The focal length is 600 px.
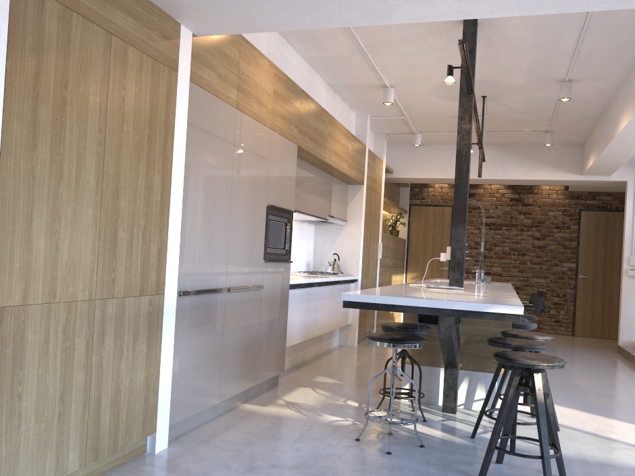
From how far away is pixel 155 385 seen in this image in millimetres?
3060

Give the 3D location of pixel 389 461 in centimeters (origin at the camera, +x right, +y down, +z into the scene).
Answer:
(39, 120, 319)

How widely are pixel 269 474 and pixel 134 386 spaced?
785 mm

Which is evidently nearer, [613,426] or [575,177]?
[613,426]

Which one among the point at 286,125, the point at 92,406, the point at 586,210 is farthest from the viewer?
the point at 586,210

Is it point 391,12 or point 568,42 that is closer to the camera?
point 391,12

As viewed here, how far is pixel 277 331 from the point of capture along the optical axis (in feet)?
15.5

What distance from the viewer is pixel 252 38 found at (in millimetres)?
4404

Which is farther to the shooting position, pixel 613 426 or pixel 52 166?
pixel 613 426

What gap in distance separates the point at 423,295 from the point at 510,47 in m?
2.82

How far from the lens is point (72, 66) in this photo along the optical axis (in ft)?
7.84

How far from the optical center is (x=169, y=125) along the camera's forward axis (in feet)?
10.2

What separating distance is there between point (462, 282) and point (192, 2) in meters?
2.62

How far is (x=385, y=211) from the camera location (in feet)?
34.2

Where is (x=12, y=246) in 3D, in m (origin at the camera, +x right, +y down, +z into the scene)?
(-1.09, 0.03, 2.13)

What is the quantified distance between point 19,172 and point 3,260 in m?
0.32

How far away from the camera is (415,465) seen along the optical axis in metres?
3.15

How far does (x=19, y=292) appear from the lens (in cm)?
217

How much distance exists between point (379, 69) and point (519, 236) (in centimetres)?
567

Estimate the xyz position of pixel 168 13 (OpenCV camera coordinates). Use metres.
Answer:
(-0.75, -1.13, 3.03)

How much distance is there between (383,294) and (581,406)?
2.75 metres

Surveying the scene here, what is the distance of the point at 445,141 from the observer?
879 centimetres

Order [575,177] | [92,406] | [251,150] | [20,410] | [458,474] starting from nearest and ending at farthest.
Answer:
[20,410] < [92,406] < [458,474] < [251,150] < [575,177]
